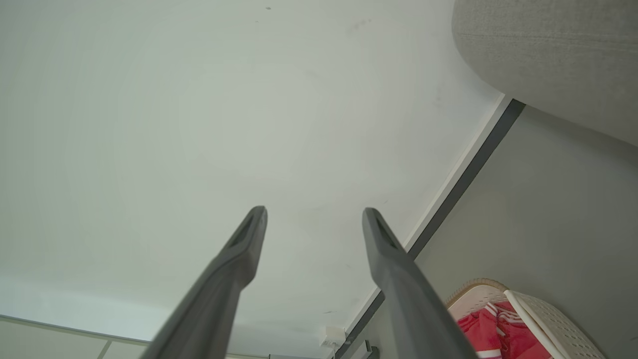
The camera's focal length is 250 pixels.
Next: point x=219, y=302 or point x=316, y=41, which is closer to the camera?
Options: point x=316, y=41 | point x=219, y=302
point x=219, y=302
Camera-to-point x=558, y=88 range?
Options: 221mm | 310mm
221mm
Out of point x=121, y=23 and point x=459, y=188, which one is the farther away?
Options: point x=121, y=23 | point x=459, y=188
point x=459, y=188
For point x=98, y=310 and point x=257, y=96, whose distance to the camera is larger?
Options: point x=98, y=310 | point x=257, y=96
point x=98, y=310
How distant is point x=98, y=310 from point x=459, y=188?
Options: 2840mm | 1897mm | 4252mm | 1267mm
1267mm
